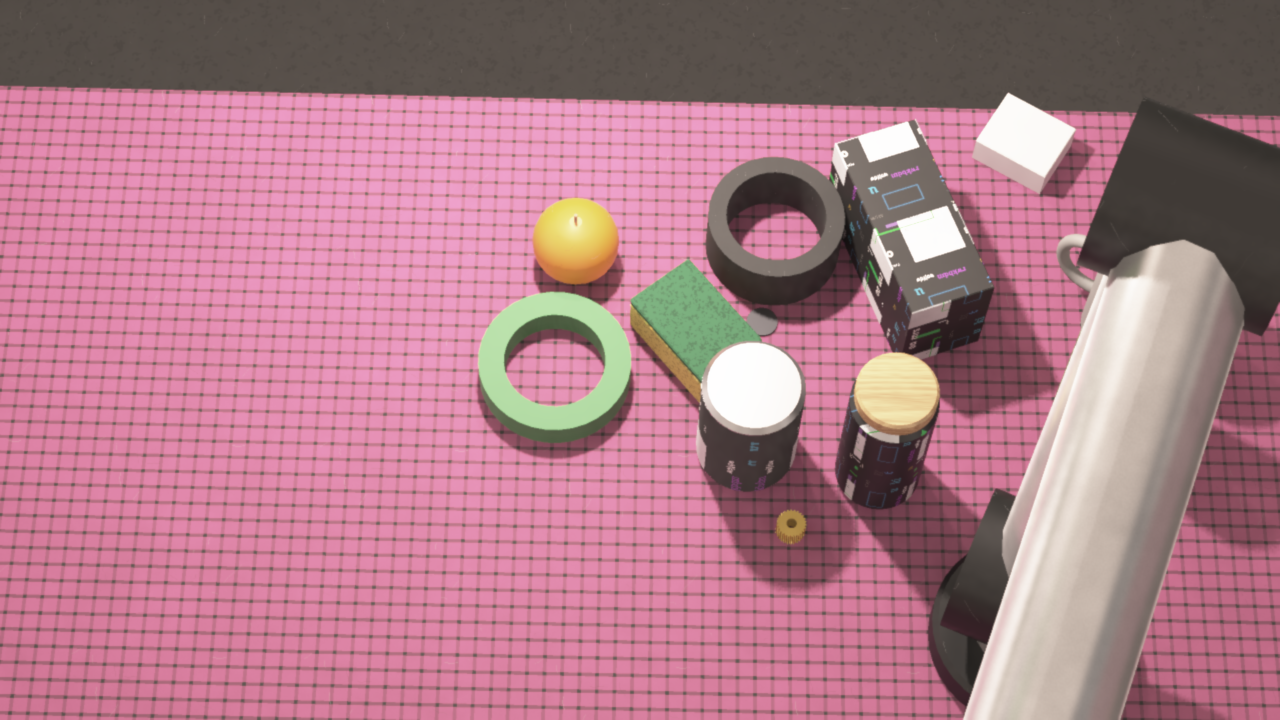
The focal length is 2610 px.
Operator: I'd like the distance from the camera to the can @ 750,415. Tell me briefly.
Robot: Roughly 1.8 m.
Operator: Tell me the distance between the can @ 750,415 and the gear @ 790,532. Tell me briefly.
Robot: They're about 0.1 m apart.
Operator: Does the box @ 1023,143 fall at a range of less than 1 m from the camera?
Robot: Nope
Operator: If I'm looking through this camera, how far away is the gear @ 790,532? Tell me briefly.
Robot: 1.9 m, roughly.
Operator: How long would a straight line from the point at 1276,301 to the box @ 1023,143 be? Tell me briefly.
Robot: Close to 0.6 m.
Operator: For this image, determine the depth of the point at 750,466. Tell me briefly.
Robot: Maybe 1.9 m.
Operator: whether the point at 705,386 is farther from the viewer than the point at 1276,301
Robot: Yep
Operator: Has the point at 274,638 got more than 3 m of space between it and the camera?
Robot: Nope
